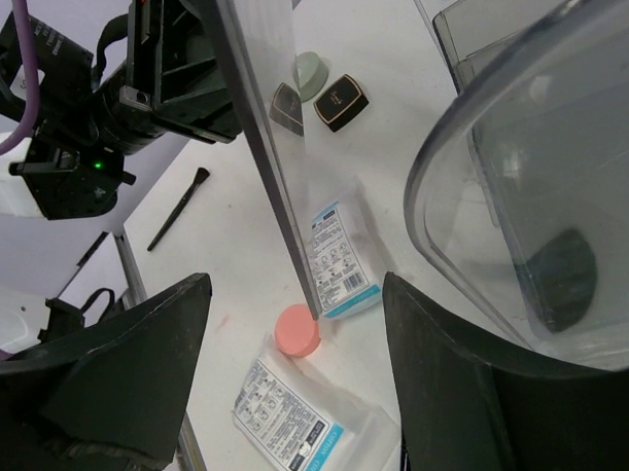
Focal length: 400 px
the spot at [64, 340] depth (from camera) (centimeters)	8.5
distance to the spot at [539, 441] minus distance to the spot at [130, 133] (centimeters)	-25.4
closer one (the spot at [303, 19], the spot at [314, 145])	spot at [314, 145]
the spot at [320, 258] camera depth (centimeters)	41.9
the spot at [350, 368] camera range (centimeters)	39.6
